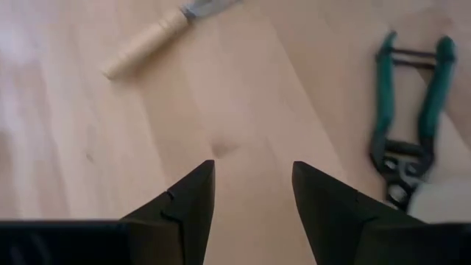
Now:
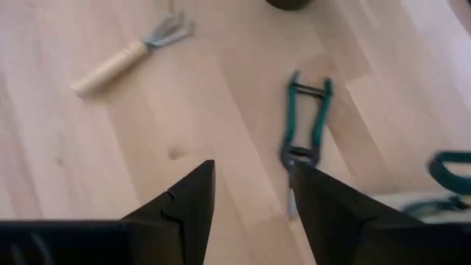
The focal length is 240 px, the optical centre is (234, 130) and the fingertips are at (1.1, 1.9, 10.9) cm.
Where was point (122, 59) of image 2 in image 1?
[157, 32]
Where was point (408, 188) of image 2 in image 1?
out of view
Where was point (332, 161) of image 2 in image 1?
[454, 162]
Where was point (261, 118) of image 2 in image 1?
[340, 101]
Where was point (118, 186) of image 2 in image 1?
[151, 189]
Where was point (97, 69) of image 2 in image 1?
[128, 46]
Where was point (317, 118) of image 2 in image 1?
[426, 99]
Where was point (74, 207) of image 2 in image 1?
[104, 210]
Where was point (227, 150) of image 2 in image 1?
[291, 145]
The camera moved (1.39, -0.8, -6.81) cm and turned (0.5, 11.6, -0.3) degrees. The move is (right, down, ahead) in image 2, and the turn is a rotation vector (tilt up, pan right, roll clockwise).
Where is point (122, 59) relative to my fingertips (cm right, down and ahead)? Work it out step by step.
In image 1: (157, 32)
Lens distortion: small
Without the rotation = (157, 32) rotated by (-0.5, -11.6, 0.3) degrees = (100, 25)
Disparity in y = 25 - 59 = -34 px
Pixels from centre = 25 - 130 = -105 px
Depth = (focal length · move down - pixels from centre · move ahead) / disparity = (240 · (-0.8) - (-105) · (-6.81)) / (-34) = (-192 - 715.05) / (-34) = -907.05 / (-34) = 26.7 cm
Right of the camera ≈ -12.6 cm
Down from the camera ≈ -8.0 cm
Offset = (right, down, depth) - fingertips = (-12.6, -8.0, 26.7) - (1.1, 1.9, 10.9) = (-13.7, -9.9, 15.8) cm
Between the fingers? no
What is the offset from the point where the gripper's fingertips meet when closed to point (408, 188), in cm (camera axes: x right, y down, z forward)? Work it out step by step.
In image 1: out of view, so can't triangulate
Estimated depth ≈ 27.5 cm
Right of the camera ≈ 20.2 cm
Down from the camera ≈ 6.7 cm
Offset = (right, down, depth) - fingertips = (20.2, 6.7, 27.5) - (1.1, 1.9, 10.9) = (19.1, 4.8, 16.6) cm
Between the fingers? no
